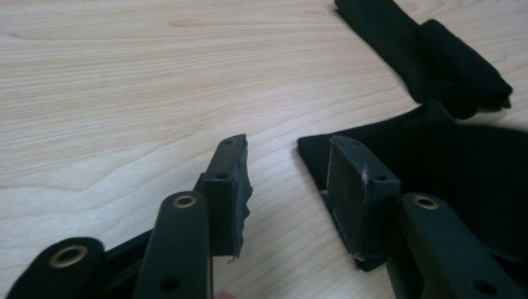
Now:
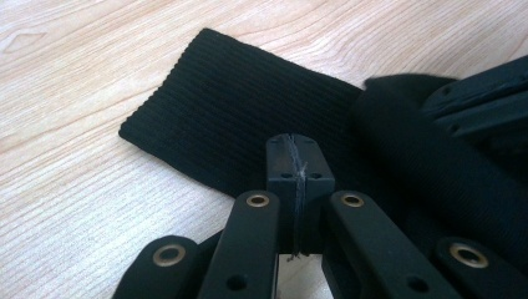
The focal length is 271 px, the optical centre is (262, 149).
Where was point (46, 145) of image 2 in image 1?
[216, 29]
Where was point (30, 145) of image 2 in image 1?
[206, 26]
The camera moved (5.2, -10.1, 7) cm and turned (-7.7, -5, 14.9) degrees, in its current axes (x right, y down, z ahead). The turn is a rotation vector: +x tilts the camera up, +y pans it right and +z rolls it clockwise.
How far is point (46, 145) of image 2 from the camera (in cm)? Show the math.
Same point in image 1: (216, 29)
Lens distortion: small
Corrected for the turn = (216, 29) rotated by (7.7, 5, -14.9) degrees = (202, -1)
Disparity in x = 202 − 46 = 156 px
Pixels from centre = 202 − 262 = -60 px
Depth = (focal length × move right − pixels from centre × move ahead) / disparity = (271 × 5.2 − (-60) × 7) / 156 = (1409.2 − (-420)) / 156 = 1829.2 / 156 = 11.7 cm
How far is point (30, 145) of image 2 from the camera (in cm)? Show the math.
Same point in image 1: (206, 26)
Lens distortion: small
Corrected for the turn = (206, 26) rotated by (7.7, 5, -14.9) degrees = (191, -1)
Disparity in x = 191 − 30 = 161 px
Pixels from centre = 191 − 262 = -71 px
Depth = (focal length × move right − pixels from centre × move ahead) / disparity = (271 × 5.2 − (-71) × 7) / 161 = (1409.2 − (-497)) / 161 = 1906.2 / 161 = 11.8 cm
